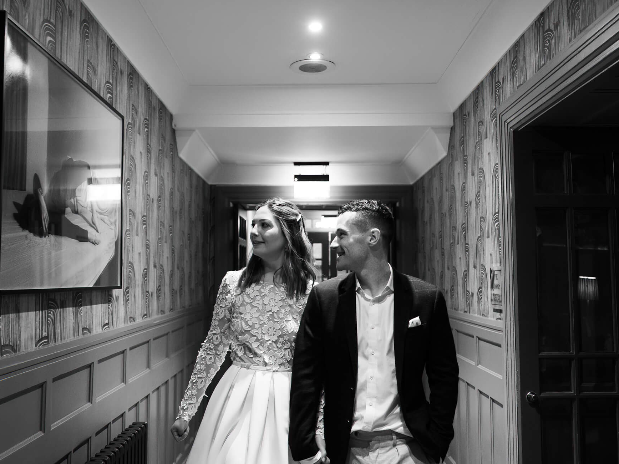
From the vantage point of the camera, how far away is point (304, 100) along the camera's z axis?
3.96m

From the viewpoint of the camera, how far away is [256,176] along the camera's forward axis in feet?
19.0

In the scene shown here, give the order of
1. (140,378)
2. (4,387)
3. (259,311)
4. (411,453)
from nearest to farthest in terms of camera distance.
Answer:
(4,387) < (411,453) < (259,311) < (140,378)

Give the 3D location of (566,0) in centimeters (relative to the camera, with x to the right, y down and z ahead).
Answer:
(95, -86, 227)

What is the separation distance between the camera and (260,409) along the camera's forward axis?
2.22 meters

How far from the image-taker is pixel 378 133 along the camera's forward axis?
4.22 m

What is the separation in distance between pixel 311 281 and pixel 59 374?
1.02 m

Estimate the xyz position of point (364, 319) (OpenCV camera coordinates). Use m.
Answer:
(0.19, 0.30, 2.11)

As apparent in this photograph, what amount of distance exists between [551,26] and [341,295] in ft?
4.47

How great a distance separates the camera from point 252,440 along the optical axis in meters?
2.18

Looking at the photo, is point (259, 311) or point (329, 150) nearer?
point (259, 311)

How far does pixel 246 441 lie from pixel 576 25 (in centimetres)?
191

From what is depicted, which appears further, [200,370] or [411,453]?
[200,370]

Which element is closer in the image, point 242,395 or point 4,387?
point 4,387

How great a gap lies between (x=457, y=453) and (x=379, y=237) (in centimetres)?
258

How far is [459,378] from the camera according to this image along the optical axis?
3.89 metres

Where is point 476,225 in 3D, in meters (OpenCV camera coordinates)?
(0.95, -0.04, 3.49)

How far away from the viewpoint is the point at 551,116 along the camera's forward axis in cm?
264

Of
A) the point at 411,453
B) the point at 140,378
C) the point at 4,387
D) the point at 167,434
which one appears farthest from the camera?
the point at 167,434

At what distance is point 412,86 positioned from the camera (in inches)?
156

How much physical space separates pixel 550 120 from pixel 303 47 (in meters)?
1.31

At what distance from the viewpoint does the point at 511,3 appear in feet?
8.58

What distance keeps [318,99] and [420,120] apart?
692 mm
